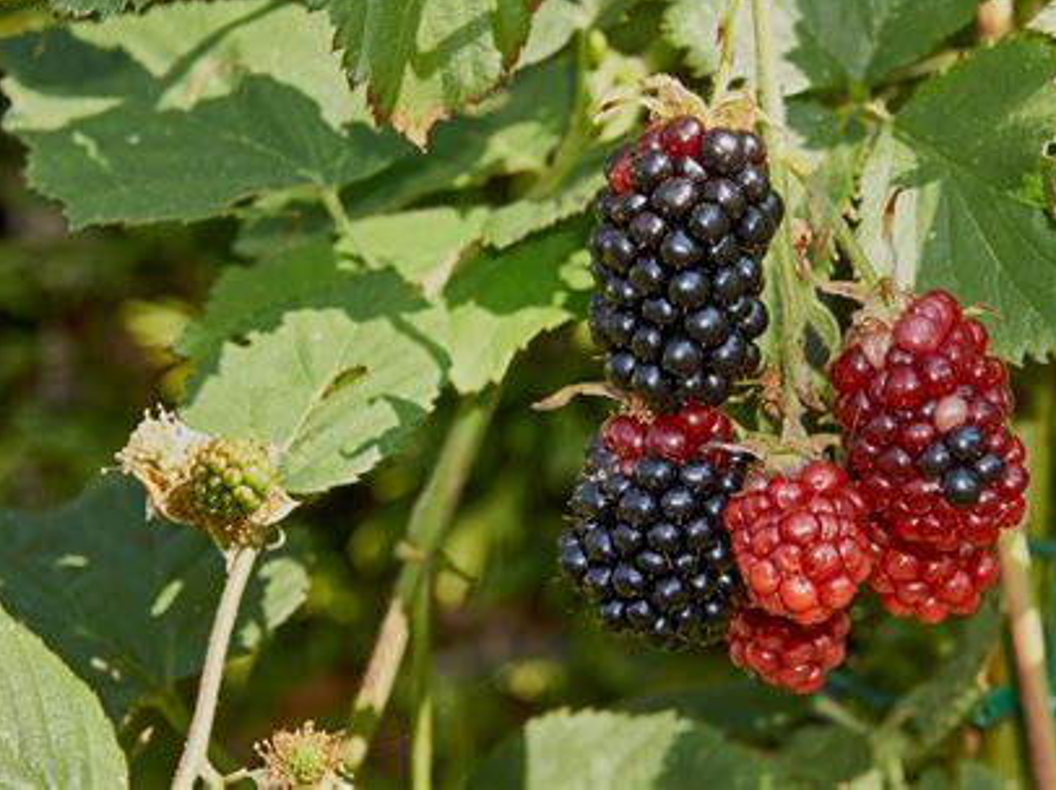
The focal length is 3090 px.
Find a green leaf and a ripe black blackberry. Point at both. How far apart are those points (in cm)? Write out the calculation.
Green leaf: at (188, 113), depth ≈ 38.0 cm
Ripe black blackberry: at (682, 263), depth ≈ 28.4 cm
Difference across the image ≈ 5.9 cm
Depth difference = 38.0 - 28.4 = 9.6 cm
Total distance = sqrt(difference across the image^2 + depth difference^2) = sqrt(5.9^2 + 9.6^2) = 11.3 cm
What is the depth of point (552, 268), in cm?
35.3
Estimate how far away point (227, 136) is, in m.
0.38
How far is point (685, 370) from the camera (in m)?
0.29
